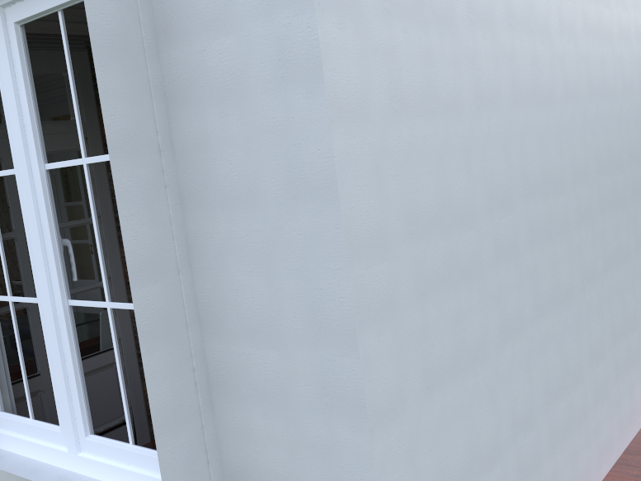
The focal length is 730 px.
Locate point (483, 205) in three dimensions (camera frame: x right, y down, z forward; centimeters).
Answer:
(64, -14, 282)

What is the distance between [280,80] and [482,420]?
4.91 feet

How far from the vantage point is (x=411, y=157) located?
2.43m

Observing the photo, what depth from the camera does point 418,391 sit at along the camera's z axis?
7.98 ft

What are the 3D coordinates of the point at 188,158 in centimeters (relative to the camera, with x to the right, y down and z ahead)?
(-45, -28, 251)

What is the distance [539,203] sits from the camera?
3.24m

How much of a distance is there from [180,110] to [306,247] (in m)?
0.68

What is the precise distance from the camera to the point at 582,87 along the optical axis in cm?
370

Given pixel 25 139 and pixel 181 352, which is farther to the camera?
pixel 25 139

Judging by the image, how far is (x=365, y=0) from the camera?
7.36 feet

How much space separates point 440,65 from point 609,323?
2.06 metres

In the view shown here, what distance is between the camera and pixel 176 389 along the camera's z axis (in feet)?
8.34

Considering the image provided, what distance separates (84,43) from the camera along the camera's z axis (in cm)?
469

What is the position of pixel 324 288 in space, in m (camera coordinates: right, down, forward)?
(0.01, 0.15, 2.23)

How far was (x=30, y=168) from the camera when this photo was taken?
291 centimetres

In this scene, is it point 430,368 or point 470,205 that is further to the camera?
point 470,205

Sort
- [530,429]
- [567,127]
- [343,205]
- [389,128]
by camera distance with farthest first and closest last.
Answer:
[567,127] → [530,429] → [389,128] → [343,205]

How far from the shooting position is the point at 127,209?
2396 mm

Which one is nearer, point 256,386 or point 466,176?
point 256,386

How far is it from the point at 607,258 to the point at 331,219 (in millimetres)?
2342

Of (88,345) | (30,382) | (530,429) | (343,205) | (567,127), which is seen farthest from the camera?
(88,345)

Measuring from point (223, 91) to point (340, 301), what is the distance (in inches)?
30.4

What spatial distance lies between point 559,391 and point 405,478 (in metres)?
1.31
